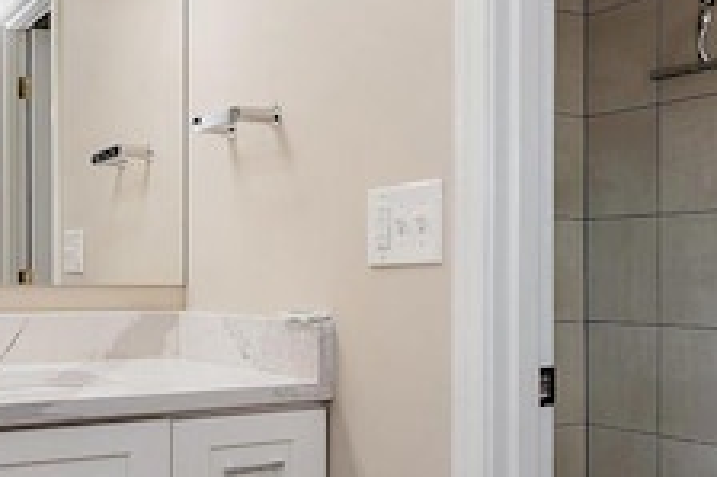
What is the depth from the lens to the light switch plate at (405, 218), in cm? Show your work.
Edges: (405, 182), (405, 266)
True size across the line of sight ~ 13.6 cm
Size in pixels = 266 - 182 = 84 px
Focal length ~ 960 px
Depth = focal length * true size / size in pixels = 960 * 13.6 / 84 = 155.4 cm
